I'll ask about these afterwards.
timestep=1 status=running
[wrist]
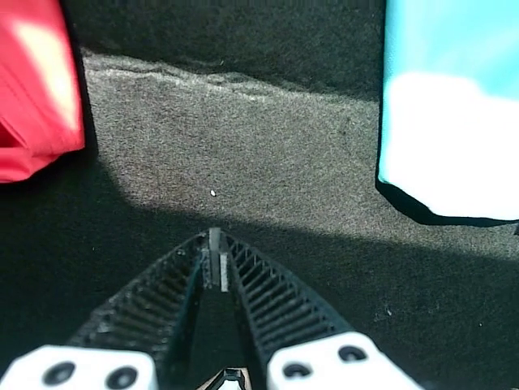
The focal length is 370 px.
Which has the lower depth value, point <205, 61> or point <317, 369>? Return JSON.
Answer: {"value": "point <317, 369>"}
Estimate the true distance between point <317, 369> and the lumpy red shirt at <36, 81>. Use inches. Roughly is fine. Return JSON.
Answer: {"value_in": 7}
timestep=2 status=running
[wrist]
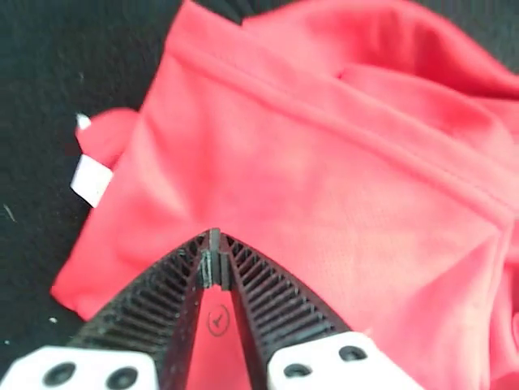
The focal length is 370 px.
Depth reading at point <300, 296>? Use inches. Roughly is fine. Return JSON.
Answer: {"value_in": 4}
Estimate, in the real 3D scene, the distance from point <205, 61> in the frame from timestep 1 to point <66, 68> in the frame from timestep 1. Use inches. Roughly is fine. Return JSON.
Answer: {"value_in": 3}
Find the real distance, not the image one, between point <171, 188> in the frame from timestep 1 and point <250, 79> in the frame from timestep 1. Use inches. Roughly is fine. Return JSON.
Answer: {"value_in": 3}
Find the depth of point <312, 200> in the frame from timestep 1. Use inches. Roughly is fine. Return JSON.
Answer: {"value_in": 9}
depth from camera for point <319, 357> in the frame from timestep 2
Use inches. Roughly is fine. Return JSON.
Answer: {"value_in": 3}
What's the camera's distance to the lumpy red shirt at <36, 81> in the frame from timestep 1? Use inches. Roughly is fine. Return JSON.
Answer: {"value_in": 7}
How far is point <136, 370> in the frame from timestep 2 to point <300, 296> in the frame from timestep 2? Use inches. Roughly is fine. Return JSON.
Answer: {"value_in": 2}
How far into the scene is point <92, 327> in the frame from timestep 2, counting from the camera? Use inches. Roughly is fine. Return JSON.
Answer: {"value_in": 3}
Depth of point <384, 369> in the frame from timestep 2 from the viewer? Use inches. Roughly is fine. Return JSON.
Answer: {"value_in": 3}
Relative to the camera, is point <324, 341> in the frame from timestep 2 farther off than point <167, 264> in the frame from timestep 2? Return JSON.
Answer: {"value": false}
